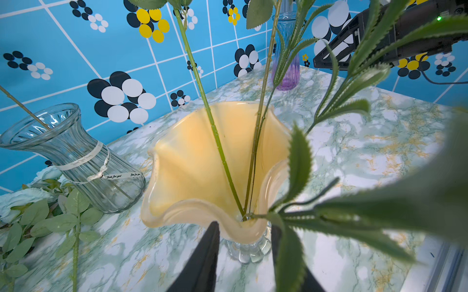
Projected onto the approach axis, the distance from the fingertips to the yellow vase comes to 9.9 centimeters.
The TCP must translate sideways to align with the yellow vase, by 5.9 centimeters left.
